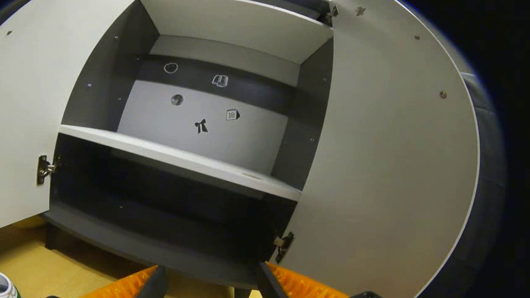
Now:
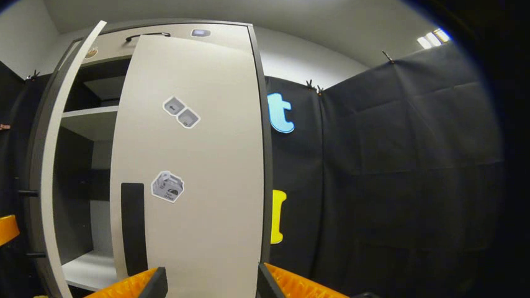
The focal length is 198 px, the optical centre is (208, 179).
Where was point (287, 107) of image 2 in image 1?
hidden
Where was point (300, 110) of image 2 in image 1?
hidden
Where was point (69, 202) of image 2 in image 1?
[118, 69]
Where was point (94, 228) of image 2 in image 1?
[126, 109]
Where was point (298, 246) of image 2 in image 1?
hidden
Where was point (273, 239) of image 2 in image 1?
hidden
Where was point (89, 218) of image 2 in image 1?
[127, 98]
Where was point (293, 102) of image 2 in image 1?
hidden
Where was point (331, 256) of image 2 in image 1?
hidden
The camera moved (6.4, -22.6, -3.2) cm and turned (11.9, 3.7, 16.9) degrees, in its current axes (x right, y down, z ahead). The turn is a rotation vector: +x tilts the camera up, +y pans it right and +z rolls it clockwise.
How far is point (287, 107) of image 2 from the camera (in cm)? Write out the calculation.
Same point in image 1: hidden, so can't triangulate
Depth ≈ 106.4 cm
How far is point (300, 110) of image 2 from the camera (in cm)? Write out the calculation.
Same point in image 1: hidden, so can't triangulate
Depth ≈ 108.4 cm
